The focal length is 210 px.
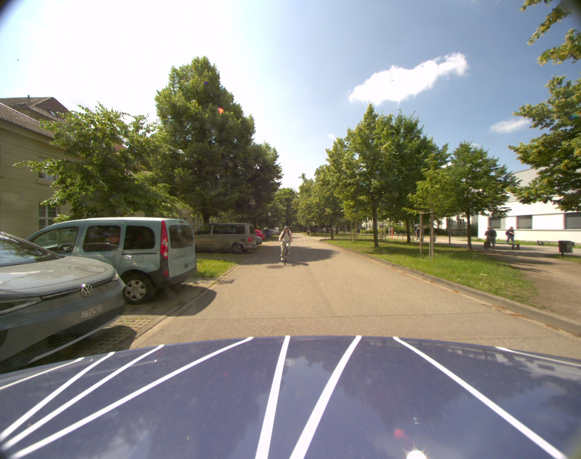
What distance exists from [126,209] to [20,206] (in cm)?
1276

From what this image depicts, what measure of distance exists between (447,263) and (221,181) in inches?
544

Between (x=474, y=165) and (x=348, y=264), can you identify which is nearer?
(x=348, y=264)

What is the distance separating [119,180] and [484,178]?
18498mm

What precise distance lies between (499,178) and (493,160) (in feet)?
3.87

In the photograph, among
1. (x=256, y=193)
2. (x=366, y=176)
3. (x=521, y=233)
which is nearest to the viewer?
(x=366, y=176)

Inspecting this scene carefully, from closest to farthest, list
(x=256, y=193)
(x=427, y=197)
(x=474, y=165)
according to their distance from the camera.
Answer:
(x=427, y=197), (x=474, y=165), (x=256, y=193)

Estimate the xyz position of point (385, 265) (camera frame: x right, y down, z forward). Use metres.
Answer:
(3.78, 1.45, 8.45)

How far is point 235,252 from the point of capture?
1316cm

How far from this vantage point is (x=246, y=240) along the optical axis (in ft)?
43.3

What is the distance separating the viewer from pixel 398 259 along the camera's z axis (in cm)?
980

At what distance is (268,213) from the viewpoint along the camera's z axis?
31.9 m

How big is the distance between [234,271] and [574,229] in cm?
2931

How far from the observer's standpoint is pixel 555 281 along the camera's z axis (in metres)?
6.14

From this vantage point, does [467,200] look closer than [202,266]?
No

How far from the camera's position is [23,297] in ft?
7.18

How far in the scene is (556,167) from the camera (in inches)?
317

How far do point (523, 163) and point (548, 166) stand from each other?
749 mm

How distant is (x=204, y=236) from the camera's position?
13.3 meters

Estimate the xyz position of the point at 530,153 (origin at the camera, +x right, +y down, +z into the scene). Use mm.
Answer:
(9552, -3047, 8577)

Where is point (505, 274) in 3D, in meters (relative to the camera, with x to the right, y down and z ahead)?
(6.52, 1.36, 6.47)

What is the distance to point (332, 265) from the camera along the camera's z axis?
927cm
